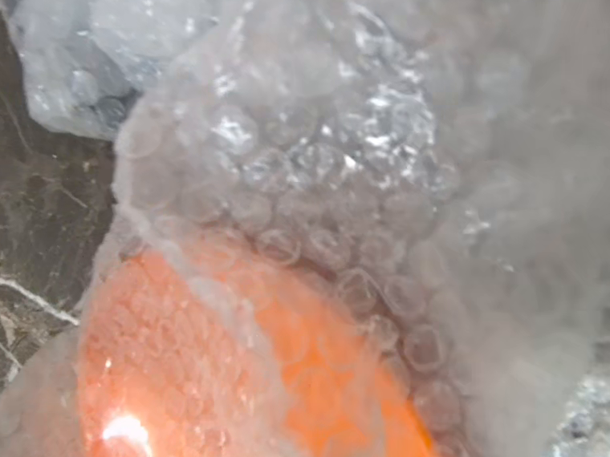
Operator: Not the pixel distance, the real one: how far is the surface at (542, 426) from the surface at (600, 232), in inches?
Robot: About 1.8 in apart.
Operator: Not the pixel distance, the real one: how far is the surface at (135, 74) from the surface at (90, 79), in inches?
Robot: About 0.6 in apart.
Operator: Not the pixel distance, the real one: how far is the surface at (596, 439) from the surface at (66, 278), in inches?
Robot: About 7.9 in apart.
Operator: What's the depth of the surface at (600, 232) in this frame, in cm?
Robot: The surface at (600, 232) sits about 10.9 cm away.
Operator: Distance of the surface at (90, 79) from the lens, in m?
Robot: About 0.153 m.
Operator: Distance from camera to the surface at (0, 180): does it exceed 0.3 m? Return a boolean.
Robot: false
